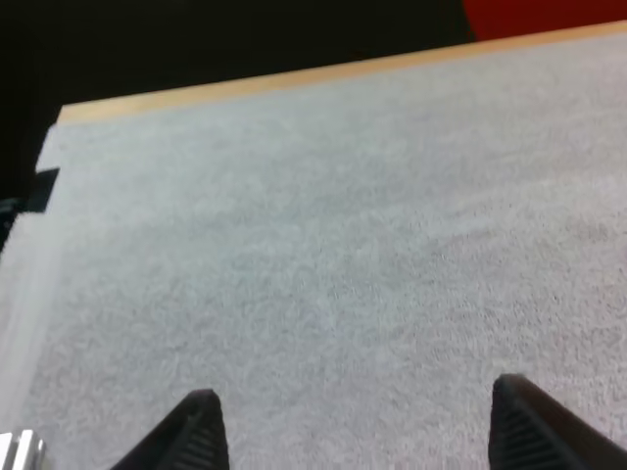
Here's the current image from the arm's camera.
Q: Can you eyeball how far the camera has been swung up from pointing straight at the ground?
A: Around 49°
